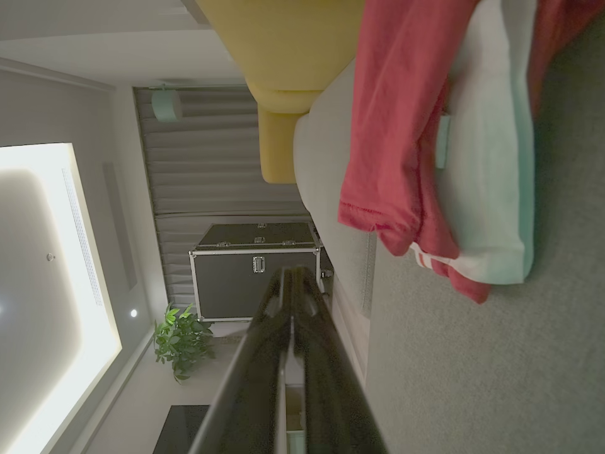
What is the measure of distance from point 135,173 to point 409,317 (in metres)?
3.85

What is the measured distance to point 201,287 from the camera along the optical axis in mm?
2764

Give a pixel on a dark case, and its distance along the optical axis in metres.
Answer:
(255,270), 2.765 metres

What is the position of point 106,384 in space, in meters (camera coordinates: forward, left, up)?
(2.968, 2.023, -1.621)

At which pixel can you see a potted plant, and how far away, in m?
(183, 340), 3.216 m

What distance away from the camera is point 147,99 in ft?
11.10

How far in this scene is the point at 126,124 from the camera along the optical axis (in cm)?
336.4

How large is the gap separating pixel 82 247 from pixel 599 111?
11.464 ft

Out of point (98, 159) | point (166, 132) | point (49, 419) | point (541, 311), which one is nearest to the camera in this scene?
point (541, 311)

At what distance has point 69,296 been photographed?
2655mm

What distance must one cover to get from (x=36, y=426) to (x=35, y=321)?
32.85 inches

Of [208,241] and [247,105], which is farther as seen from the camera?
[247,105]

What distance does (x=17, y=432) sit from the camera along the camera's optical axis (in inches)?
78.63

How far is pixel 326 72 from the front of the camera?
101.9 centimetres

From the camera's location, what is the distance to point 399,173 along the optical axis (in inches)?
6.42

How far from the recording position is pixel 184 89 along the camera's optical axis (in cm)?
336.6

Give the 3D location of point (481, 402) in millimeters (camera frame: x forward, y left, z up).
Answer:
(176, -105, -103)

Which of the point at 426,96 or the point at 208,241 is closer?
the point at 426,96

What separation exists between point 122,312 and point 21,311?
1.33 metres
